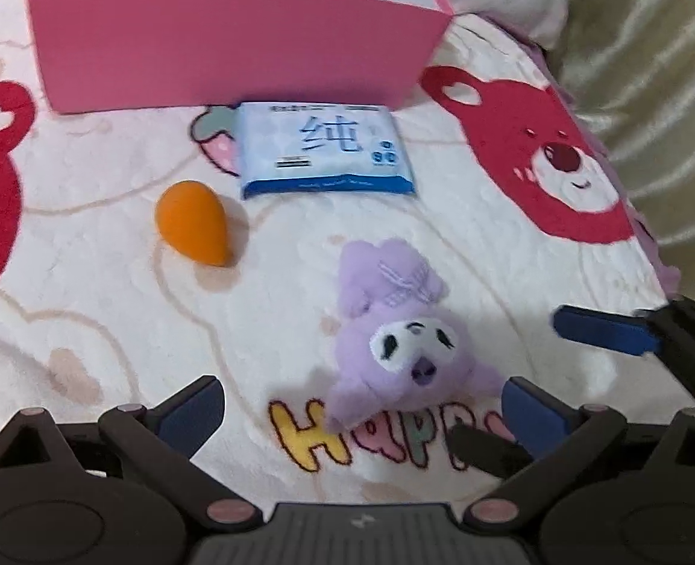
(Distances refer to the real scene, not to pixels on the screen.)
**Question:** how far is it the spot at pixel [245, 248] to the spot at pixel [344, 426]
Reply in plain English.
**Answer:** Measured in 3D, the distance from the spot at pixel [245, 248] to the spot at pixel [344, 426] is 4.7 in.

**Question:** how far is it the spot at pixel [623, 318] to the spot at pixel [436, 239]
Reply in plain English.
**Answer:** Measured in 3D, the distance from the spot at pixel [623, 318] to the spot at pixel [436, 239] is 5.7 in.

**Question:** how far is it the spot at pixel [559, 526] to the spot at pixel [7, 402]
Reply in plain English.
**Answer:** Measured in 3D, the distance from the spot at pixel [559, 526] to the spot at pixel [7, 402] is 9.6 in.

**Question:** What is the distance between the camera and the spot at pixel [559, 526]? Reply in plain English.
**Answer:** The spot at pixel [559, 526] appears at a camera distance of 2.1 in.

